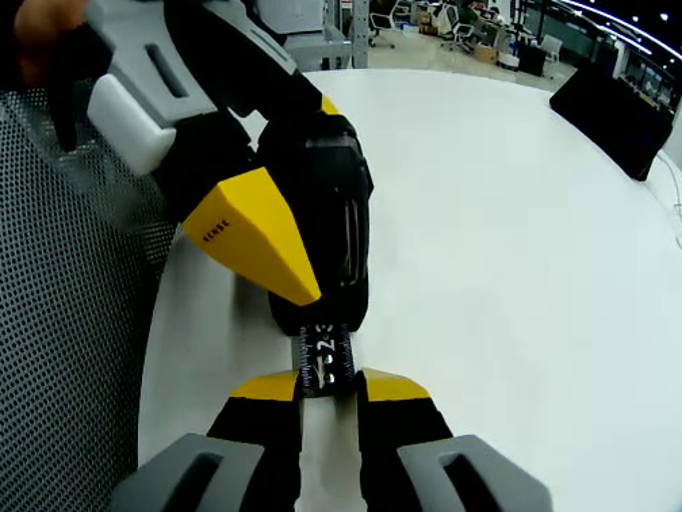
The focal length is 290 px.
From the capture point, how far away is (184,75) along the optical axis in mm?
66

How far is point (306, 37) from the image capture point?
0.823 m

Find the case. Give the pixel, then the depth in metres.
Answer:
(320, 221), 0.101 metres

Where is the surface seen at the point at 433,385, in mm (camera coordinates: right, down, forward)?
(46, 63, 125)

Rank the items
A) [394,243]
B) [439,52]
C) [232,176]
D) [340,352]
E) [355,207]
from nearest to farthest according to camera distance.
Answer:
[232,176], [355,207], [340,352], [394,243], [439,52]

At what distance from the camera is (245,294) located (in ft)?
0.509

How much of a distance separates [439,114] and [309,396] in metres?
0.323

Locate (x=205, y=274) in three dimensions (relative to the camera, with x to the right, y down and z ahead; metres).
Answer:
(-0.083, 0.012, 0.162)

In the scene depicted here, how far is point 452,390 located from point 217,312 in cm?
13.0

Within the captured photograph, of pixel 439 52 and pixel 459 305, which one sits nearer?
pixel 459 305

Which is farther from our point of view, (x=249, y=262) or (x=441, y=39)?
(x=441, y=39)

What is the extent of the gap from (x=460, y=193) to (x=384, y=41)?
168.83 inches

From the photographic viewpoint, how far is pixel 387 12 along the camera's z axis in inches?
112.75

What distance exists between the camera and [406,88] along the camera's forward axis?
35.2 cm

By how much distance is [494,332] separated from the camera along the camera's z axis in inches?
5.53

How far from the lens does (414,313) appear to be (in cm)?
14.9

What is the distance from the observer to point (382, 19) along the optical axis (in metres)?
2.914

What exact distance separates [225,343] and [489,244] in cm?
17.5
